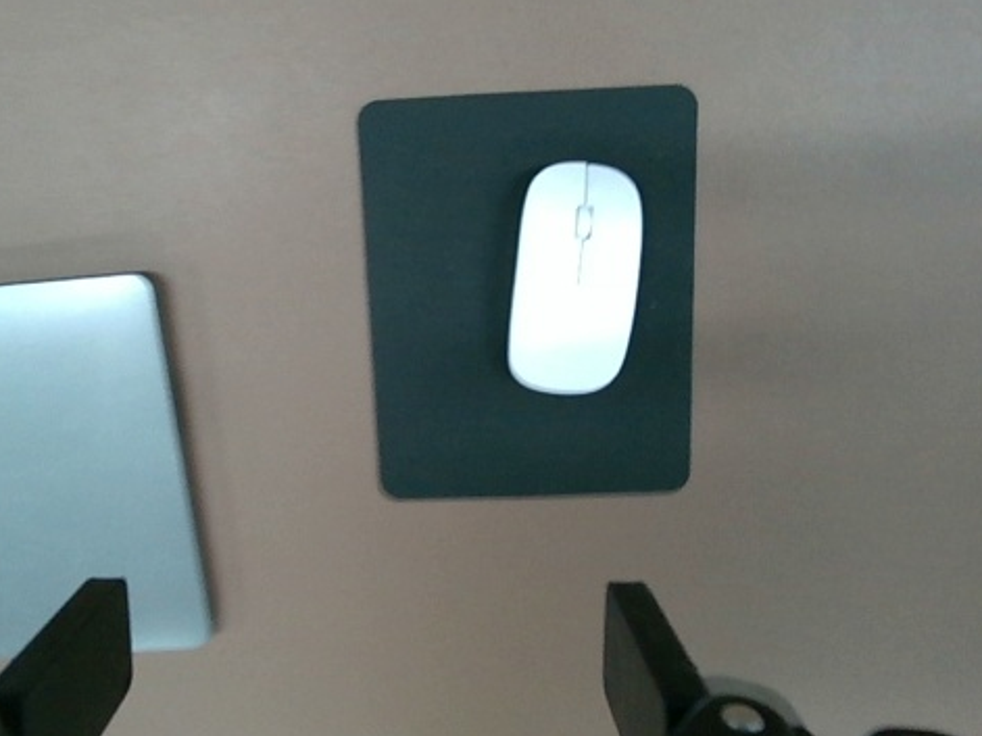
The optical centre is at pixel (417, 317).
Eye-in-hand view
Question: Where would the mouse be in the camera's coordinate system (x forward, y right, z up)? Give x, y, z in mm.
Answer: 377, 76, 39

